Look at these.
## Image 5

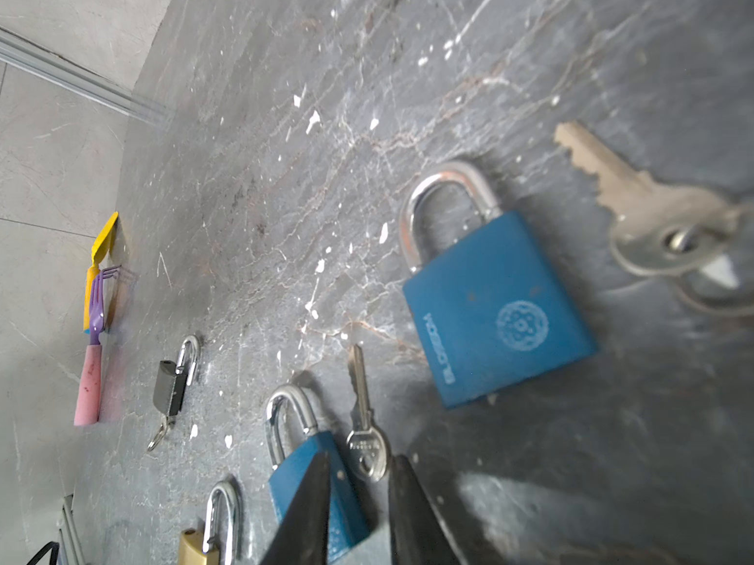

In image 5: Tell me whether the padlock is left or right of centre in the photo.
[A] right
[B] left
[A] right
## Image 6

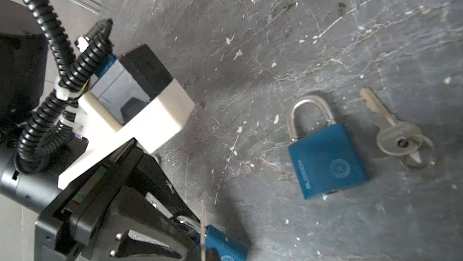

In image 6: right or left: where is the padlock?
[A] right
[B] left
[A] right
